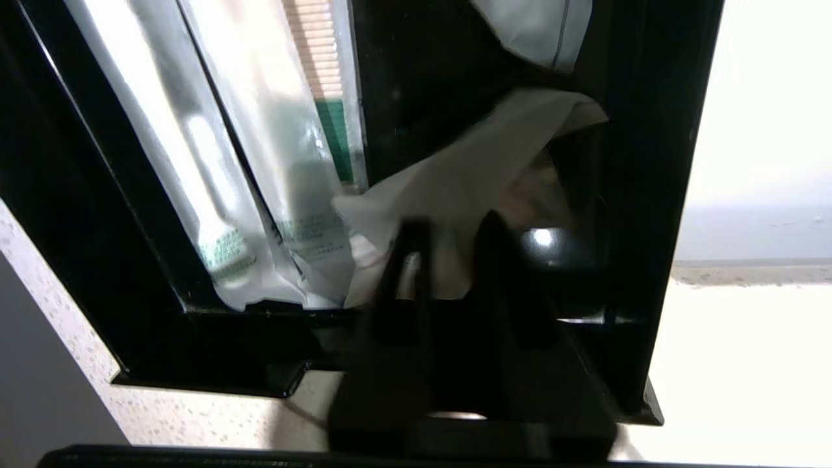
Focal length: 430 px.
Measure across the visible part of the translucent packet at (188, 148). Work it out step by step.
Physical size: about 2.7 cm
Endpoints: (153, 167), (225, 129)
Size in pixels = sqrt((225 - 153)^2 + (167 - 129)^2) = 81 px
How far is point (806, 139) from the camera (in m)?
0.136
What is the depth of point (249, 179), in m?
0.148
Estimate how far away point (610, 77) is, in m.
0.126
